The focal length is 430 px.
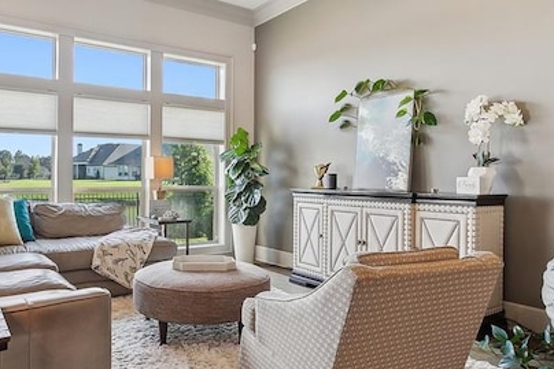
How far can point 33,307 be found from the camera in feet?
5.18

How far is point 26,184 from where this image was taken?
444cm

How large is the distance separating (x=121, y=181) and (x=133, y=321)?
242 cm

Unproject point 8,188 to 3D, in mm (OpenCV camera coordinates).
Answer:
(-2951, 45, 4331)

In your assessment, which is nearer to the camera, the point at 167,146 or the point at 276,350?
the point at 276,350

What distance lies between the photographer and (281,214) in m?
5.70

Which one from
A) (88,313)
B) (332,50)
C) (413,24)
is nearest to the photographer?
(88,313)

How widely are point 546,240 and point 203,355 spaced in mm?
2646

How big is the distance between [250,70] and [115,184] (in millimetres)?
2530

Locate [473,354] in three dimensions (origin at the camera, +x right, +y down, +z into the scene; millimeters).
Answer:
(1262, 1111, 2990)

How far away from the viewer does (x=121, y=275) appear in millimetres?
3735

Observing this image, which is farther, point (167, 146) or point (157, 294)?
point (167, 146)

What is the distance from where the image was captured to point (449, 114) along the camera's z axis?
401 cm

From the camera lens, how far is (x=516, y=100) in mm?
3591

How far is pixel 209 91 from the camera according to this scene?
5900 mm

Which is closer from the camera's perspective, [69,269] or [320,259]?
[69,269]

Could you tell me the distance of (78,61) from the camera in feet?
15.6

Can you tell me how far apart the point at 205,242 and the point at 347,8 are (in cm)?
345

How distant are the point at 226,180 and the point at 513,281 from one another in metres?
3.42

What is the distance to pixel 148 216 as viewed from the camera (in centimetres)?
507

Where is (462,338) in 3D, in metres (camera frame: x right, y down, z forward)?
(0.77, 0.65, 1.93)

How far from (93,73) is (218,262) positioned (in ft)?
10.4

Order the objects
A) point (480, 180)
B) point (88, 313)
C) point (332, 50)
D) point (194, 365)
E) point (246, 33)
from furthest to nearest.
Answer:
point (246, 33), point (332, 50), point (480, 180), point (194, 365), point (88, 313)
